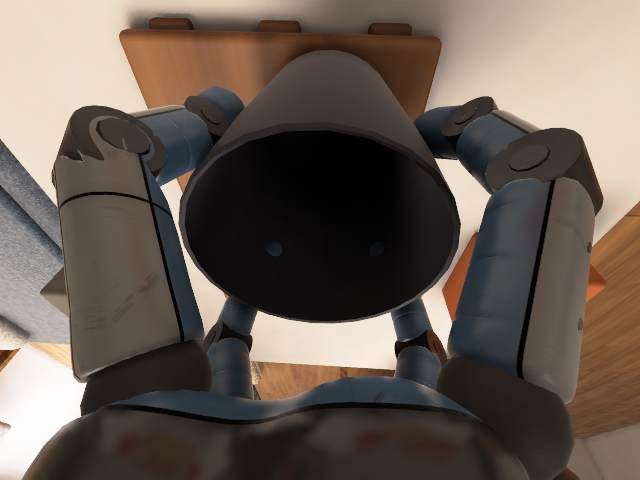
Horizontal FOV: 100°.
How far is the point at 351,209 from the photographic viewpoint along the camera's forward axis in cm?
18.8

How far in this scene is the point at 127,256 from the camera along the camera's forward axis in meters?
0.047

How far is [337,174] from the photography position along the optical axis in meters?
0.209

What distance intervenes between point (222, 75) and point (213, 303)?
0.992 ft

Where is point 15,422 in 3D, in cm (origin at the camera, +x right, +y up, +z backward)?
(-254.5, -152.5, -225.4)

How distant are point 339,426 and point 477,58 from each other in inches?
8.39

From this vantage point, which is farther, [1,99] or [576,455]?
[576,455]

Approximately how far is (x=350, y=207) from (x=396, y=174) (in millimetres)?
39

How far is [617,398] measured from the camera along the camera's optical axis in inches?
98.01

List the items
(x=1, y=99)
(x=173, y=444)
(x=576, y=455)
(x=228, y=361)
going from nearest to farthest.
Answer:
1. (x=173, y=444)
2. (x=228, y=361)
3. (x=1, y=99)
4. (x=576, y=455)

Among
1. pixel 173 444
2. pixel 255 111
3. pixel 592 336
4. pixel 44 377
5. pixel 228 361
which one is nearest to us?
pixel 173 444

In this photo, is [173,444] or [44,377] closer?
[173,444]

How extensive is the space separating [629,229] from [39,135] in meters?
1.767

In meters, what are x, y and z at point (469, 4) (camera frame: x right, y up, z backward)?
(0.083, 0.130, -0.149)

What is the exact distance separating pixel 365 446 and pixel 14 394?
141.54 inches

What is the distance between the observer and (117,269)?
0.045 metres

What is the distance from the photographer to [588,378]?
2.209m

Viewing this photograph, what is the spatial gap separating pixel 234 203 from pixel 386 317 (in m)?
0.309

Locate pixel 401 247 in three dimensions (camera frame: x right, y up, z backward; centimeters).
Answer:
(4.2, -0.4, -13.8)

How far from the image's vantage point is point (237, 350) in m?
0.118

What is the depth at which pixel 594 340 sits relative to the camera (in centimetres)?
177.6

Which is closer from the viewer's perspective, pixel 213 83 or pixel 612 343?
pixel 213 83

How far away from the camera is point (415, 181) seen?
13.5 centimetres
